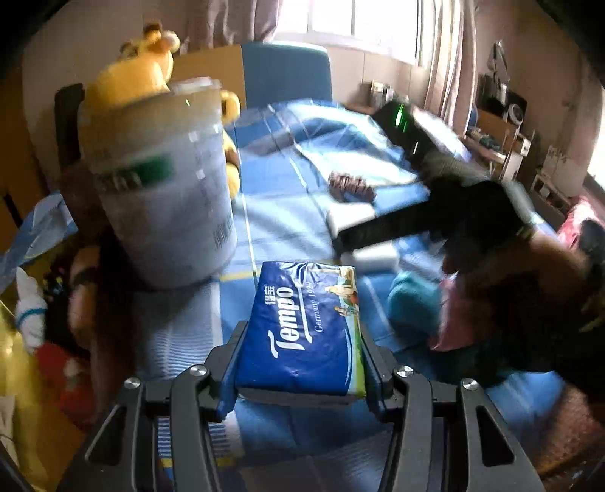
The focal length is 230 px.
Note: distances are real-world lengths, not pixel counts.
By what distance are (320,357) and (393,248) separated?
17.2cm

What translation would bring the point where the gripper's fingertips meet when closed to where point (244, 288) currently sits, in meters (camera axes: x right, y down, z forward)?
(-0.050, -0.014, 0.071)

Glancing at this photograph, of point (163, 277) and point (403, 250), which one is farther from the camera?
point (403, 250)

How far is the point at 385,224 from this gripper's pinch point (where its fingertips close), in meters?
0.08

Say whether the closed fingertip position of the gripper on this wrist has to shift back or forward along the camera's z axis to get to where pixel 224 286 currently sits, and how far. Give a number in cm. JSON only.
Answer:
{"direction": "forward", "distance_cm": 7.2}

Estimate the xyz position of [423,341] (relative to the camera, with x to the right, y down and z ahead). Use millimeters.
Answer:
(101, 63, 164)

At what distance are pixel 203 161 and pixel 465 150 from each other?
194mm

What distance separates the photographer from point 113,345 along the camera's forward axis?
13.8 cm

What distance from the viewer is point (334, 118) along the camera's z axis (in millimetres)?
513

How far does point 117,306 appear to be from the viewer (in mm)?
161

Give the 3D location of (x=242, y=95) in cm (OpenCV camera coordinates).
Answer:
(-21.8, -64.2, 69.6)

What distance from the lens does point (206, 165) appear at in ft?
0.50

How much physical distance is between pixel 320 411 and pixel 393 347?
3.01 inches

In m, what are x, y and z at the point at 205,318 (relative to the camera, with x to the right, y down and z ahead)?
(-0.078, 0.044, 0.176)

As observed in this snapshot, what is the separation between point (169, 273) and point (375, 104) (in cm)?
143.8

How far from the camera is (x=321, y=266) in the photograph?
0.396 feet

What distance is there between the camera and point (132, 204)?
12.9cm

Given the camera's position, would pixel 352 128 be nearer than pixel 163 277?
No

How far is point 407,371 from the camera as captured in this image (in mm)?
73

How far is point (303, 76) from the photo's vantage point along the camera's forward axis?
721 millimetres

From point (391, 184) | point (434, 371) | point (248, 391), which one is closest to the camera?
point (248, 391)

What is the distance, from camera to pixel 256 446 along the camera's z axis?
0.347 feet

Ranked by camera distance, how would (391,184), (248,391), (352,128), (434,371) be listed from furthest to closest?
(352,128), (391,184), (434,371), (248,391)

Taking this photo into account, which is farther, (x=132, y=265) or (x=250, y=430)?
(x=132, y=265)

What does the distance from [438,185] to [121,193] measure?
0.661ft

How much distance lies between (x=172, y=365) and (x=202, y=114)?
0.590 ft

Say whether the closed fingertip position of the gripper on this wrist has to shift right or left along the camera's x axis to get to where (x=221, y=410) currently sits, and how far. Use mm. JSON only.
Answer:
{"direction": "left", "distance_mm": 26}
